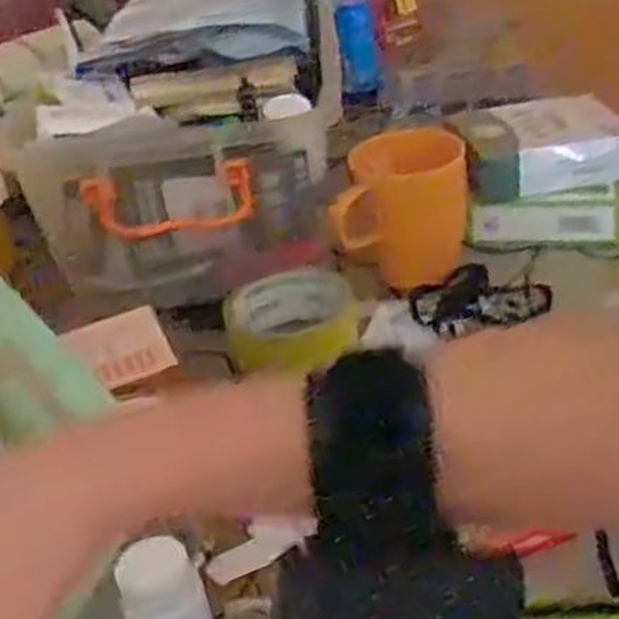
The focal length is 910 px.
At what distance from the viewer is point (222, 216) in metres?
0.654

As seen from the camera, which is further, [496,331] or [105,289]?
[105,289]

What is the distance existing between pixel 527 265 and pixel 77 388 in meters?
0.356

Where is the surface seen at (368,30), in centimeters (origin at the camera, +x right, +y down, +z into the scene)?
(6.9, -32.3, 105.0)

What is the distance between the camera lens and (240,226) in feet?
2.167

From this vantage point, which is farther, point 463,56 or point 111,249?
point 463,56

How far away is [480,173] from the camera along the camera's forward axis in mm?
731

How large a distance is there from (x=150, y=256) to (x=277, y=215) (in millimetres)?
97

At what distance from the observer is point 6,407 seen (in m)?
0.503

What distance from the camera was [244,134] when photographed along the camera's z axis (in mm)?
617

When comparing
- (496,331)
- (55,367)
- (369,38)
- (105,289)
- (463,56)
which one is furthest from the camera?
(463,56)

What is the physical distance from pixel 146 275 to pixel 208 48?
17.9 cm

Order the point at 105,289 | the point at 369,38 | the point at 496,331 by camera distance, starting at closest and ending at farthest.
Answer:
1. the point at 496,331
2. the point at 105,289
3. the point at 369,38

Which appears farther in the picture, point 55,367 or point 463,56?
point 463,56

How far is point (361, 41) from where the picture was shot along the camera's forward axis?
104.7 cm

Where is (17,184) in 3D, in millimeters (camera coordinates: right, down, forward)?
(-207, -89, 664)

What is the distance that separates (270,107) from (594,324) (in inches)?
10.28

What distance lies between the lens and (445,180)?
0.671 metres

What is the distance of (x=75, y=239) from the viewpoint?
0.674 m

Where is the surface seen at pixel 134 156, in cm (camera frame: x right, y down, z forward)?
(-11.7, -10.3, 61.9)

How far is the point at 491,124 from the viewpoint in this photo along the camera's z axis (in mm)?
730

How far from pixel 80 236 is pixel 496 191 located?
322mm

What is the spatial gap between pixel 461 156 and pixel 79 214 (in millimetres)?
276
